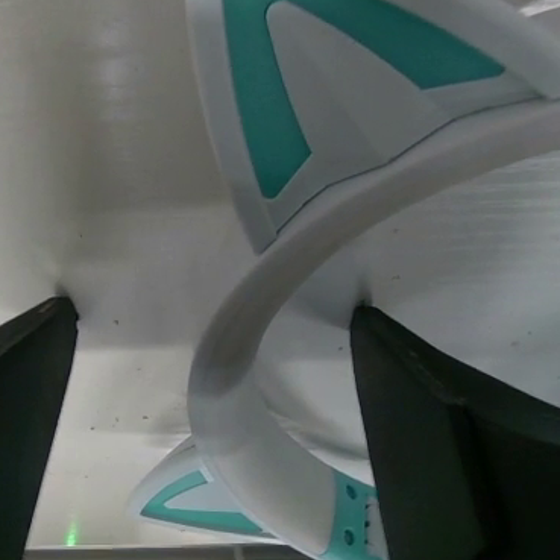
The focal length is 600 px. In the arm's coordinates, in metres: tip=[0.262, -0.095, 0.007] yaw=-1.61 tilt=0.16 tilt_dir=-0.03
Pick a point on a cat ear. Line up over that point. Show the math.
Cat ear: pixel (343, 44)
Spot straight below the gripper: (209, 313)
Offset right in the picture ≈ 0.020 m
Offset up in the picture ≈ 0.082 m
Picture right, in the arm's axes = (cos(yaw), sin(yaw)) = (cos(-1.61), sin(-1.61)) = (-0.039, -0.999)
Picture up, in the arm's axes = (-sin(yaw), cos(yaw)) = (0.999, -0.039)
Move = offset right × picture right + offset up × picture up = 0.020 × (-0.039, -0.999) + 0.082 × (0.999, -0.039) = (0.081, -0.023) m
Goal = tip + move = (0.262, -0.095) + (0.081, -0.023) = (0.343, -0.118) m
Distance to move = √(0.081² + (-0.023)²) = 0.084 m
Lined up before the move (within 0.02 m)? 0.084 ≥ 0.02, so no
